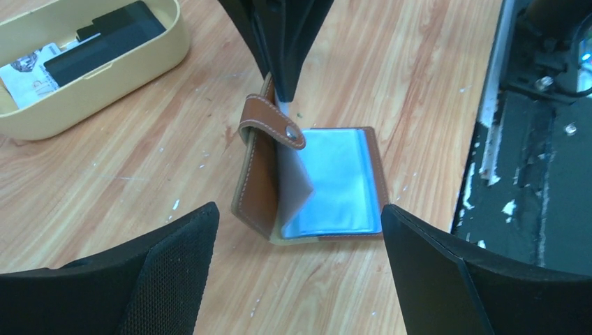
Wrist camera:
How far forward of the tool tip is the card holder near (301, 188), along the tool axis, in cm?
Approximately 2.3 centimetres.
